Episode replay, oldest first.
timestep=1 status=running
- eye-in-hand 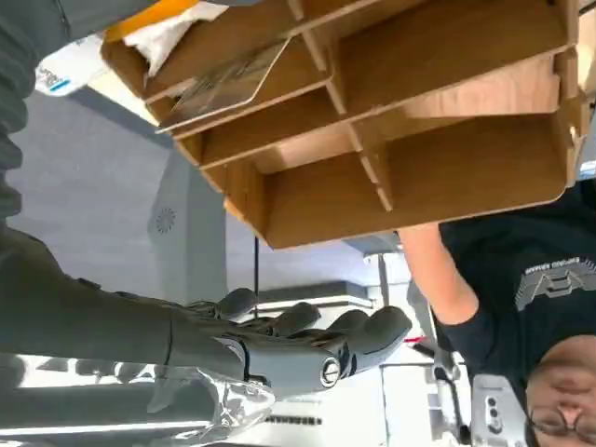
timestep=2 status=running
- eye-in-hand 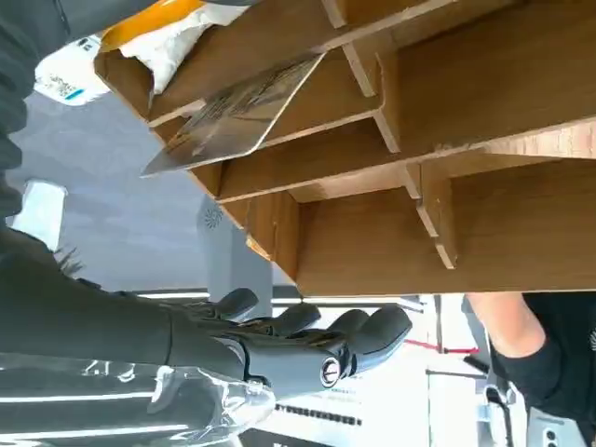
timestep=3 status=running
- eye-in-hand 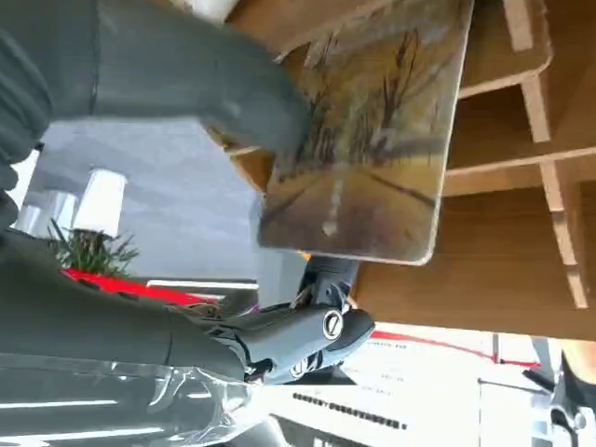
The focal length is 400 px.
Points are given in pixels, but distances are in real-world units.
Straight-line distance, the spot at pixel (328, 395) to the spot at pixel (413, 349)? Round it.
Roughly 51 inches in a straight line.
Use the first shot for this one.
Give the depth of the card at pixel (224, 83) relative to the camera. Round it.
Maybe 8 inches.
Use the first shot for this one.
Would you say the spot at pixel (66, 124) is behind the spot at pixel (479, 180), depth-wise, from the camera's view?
yes
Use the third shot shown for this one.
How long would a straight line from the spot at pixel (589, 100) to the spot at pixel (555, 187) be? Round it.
About 1 inch, straight-line.
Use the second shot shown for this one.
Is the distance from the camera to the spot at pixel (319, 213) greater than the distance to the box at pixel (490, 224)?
yes
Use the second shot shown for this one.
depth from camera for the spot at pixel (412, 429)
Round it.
Roughly 188 inches.
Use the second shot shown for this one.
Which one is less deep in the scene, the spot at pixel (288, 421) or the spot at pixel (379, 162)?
Should be the spot at pixel (379, 162).
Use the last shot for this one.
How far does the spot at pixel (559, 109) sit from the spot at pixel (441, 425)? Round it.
Looks like 203 inches.
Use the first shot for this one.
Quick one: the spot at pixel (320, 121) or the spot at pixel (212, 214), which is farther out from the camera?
My answer is the spot at pixel (212, 214).
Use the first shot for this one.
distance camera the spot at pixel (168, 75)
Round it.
It's about 9 inches away.
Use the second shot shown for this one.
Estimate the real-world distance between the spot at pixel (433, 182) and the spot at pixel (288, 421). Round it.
Roughly 222 inches in a straight line.
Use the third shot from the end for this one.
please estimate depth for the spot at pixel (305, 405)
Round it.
The spot at pixel (305, 405) sits about 192 inches away.
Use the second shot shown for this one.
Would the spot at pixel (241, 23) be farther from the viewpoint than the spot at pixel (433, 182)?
no
